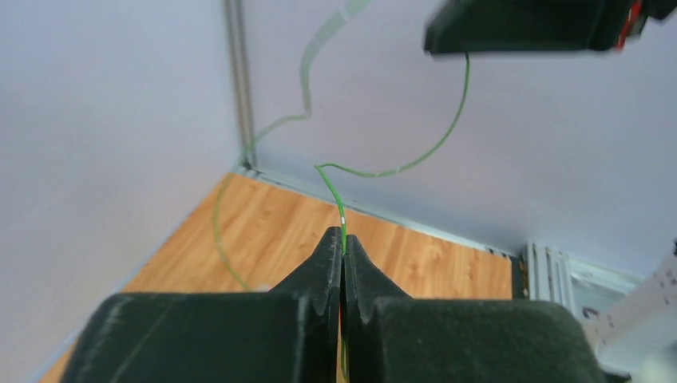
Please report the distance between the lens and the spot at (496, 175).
73cm
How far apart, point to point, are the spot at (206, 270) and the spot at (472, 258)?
56cm
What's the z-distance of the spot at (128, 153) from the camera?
56cm
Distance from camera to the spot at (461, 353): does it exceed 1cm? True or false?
true
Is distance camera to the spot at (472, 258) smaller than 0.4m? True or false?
false
